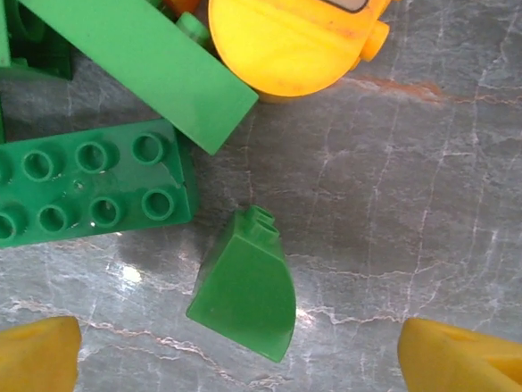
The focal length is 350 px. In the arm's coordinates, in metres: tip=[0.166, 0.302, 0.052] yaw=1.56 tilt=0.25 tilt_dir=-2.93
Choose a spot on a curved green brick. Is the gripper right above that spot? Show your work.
Curved green brick: pixel (247, 288)
Going straight down, the gripper lands at: (242, 324)
Error right in the image ≈ 0.002 m
Error up in the image ≈ 0.011 m
Image right, in the arm's axes = (cos(yaw), sin(yaw)) = (cos(1.56), sin(1.56)) = (0.011, 1.000)
Image up, in the arm's axes = (-sin(yaw), cos(yaw)) = (-1.000, 0.011)
Move = error right × image right + error up × image up = 0.002 × (0.011, 1.000) + 0.011 × (-1.000, 0.011) = (-0.011, 0.002) m
New position = tip + move = (0.166, 0.302) + (-0.011, 0.002) = (0.155, 0.304) m
Distance to move = √((-0.011)² + 0.002²) = 0.011 m
Lined up (within 0.02 m)? 0.011 < 0.02, so yes
